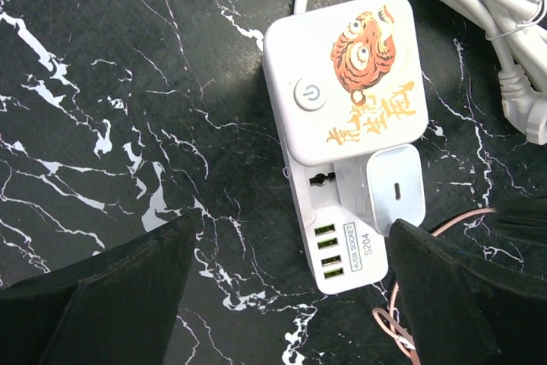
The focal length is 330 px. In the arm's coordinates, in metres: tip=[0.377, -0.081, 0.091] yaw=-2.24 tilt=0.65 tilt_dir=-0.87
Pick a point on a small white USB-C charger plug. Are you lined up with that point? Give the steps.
Small white USB-C charger plug: pixel (379, 178)
Spot straight below the gripper: (275, 185)
Error right in the image ≈ 0.039 m
Error up in the image ≈ 0.021 m
Image right, in the arm's axes = (cos(yaw), sin(yaw)) = (cos(-2.24), sin(-2.24)) = (-0.620, -0.784)
Image up, in the arm's axes = (-sin(yaw), cos(yaw)) = (0.784, -0.620)
Move = error right × image right + error up × image up = 0.039 × (-0.620, -0.784) + 0.021 × (0.784, -0.620) = (-0.008, -0.044) m
New position = tip + move = (0.377, -0.081) + (-0.008, -0.044) = (0.369, -0.125) m
Distance to move = √((-0.008)² + (-0.044)²) = 0.045 m
Lined up (within 0.02 m)? 0.045 ≥ 0.02, so no
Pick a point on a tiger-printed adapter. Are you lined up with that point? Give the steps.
Tiger-printed adapter: pixel (341, 65)
Spot straight below the gripper: (275, 185)
Error right in the image ≈ 0.016 m
Error up in the image ≈ 0.066 m
Image right, in the arm's axes = (cos(yaw), sin(yaw)) = (cos(-2.24), sin(-2.24)) = (-0.620, -0.784)
Image up, in the arm's axes = (-sin(yaw), cos(yaw)) = (0.784, -0.620)
Move = error right × image right + error up × image up = 0.016 × (-0.620, -0.784) + 0.066 × (0.784, -0.620) = (0.042, -0.053) m
New position = tip + move = (0.377, -0.081) + (0.042, -0.053) = (0.419, -0.134) m
Distance to move = √(0.042² + (-0.053)²) = 0.068 m
Lined up (within 0.02 m)? 0.068 ≥ 0.02, so no
